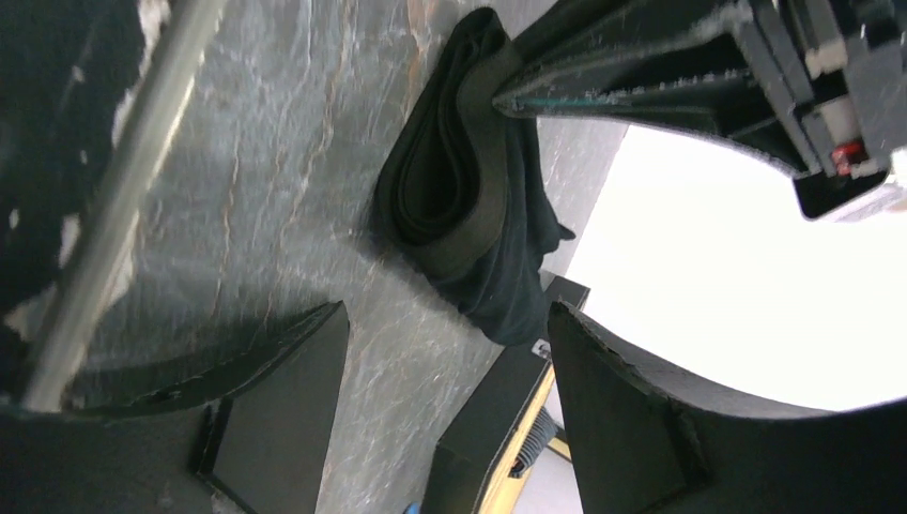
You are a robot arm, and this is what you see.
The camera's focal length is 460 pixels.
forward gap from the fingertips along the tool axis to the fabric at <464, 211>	2.6 centimeters
